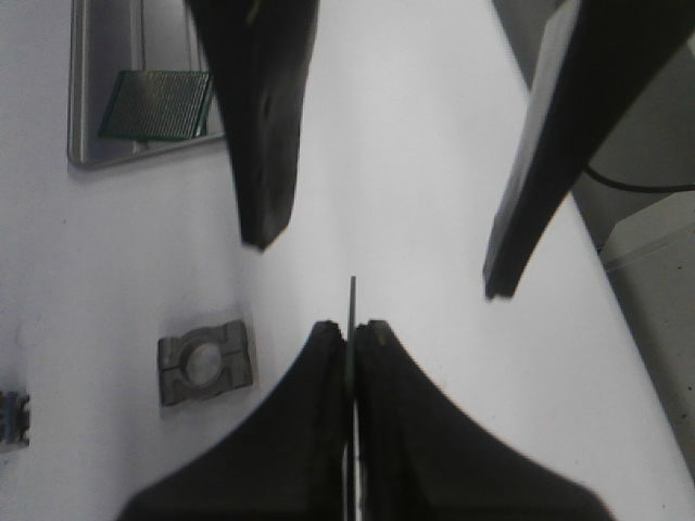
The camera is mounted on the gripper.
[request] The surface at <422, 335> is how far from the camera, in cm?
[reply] 31.4 cm
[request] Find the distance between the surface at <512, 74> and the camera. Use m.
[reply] 0.377 m
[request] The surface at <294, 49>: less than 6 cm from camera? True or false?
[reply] false
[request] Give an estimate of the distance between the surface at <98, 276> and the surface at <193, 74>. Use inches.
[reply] 6.5 in
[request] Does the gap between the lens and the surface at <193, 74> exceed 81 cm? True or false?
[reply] false
